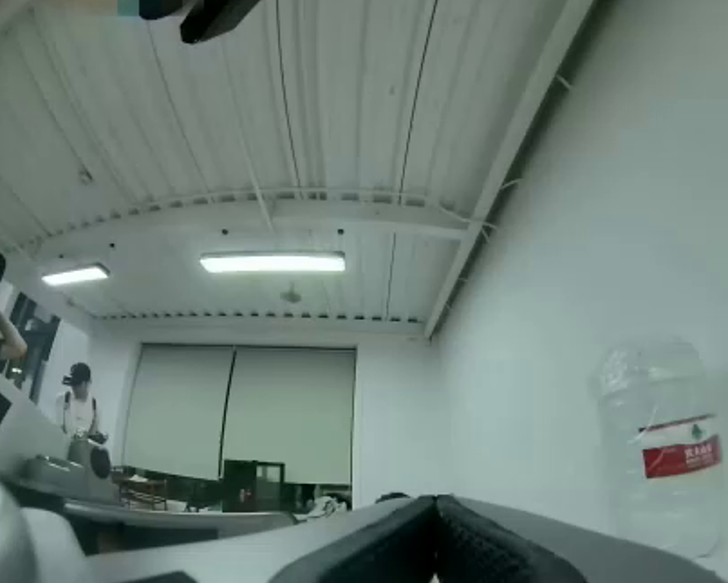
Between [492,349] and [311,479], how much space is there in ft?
8.560

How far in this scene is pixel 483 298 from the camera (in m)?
2.011

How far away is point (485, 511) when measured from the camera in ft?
0.233

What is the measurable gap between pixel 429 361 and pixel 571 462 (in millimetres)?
2541

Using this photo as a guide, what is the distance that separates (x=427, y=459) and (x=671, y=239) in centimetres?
295.8

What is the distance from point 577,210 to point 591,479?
1139mm

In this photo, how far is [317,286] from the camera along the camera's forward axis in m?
3.127

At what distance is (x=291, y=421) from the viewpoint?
10.459 ft

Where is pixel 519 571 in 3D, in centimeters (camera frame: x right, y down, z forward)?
(3.6, 7.1, 3.9)

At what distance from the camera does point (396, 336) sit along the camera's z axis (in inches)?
138.64

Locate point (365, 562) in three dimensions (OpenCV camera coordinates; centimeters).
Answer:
(-0.5, 7.3, 5.4)

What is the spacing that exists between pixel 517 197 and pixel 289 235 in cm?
182.5

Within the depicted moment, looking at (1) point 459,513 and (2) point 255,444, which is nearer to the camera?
(1) point 459,513

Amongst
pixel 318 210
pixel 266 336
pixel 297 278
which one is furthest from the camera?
pixel 266 336

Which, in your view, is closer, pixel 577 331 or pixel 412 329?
pixel 577 331

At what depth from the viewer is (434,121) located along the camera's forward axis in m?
1.563

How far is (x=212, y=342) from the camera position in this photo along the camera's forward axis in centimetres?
379.6

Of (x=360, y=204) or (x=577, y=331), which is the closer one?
(x=577, y=331)

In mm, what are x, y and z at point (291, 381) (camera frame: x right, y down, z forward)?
(-964, 1118, 3464)

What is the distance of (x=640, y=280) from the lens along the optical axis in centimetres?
59.3

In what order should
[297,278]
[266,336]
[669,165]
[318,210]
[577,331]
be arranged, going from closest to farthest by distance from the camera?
[669,165] < [577,331] < [318,210] < [297,278] < [266,336]

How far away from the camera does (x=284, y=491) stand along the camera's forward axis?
8.551 feet

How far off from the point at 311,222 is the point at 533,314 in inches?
65.81
